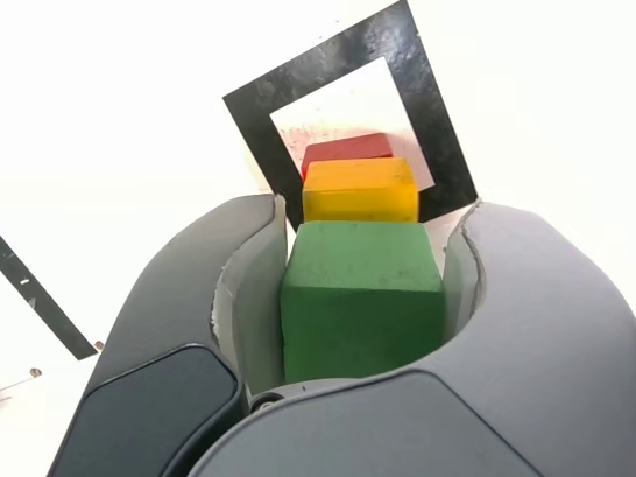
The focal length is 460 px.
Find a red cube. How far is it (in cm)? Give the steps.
Pixel: (345, 149)
Endpoints: (302, 165), (388, 140)
Size in pixels = √((388 - 302)² + (165 - 140)²) = 90 px
True size ≈ 4.4 cm
Depth = focal length × true size / size in pixels = 460 × 4.4 / 90 = 22.5 cm
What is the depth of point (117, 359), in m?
0.073
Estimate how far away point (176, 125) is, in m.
0.240
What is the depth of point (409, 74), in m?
0.216
